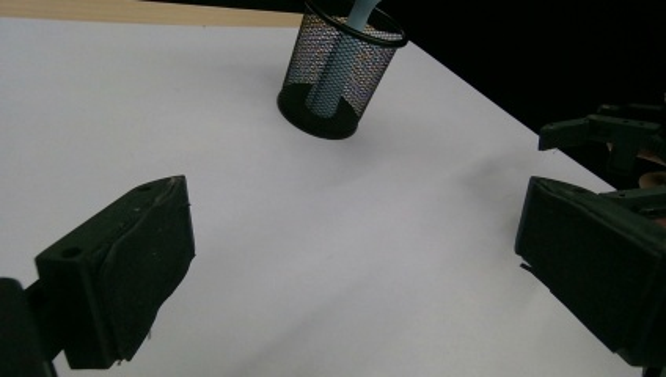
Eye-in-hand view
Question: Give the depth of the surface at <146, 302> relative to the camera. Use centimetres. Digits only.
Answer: 7.3

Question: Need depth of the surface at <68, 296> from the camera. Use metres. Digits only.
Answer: 0.058

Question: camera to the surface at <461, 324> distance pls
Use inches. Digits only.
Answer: 8.8

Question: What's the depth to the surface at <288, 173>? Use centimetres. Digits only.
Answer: 26.3

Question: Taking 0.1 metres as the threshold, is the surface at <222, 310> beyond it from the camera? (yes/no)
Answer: Yes

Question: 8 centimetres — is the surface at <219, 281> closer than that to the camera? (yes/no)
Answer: No

